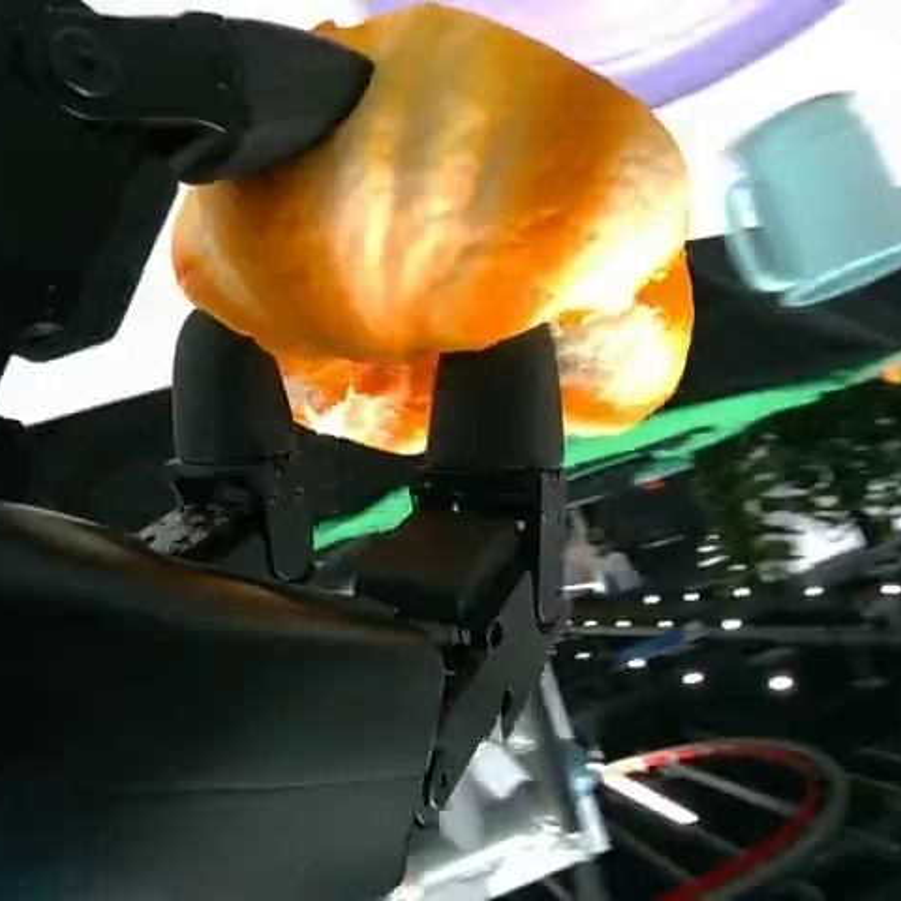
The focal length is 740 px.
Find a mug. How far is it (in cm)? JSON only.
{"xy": [839, 229], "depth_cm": 37.8}
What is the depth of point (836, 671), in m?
4.161
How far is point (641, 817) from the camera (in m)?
4.027
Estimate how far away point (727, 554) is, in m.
4.007
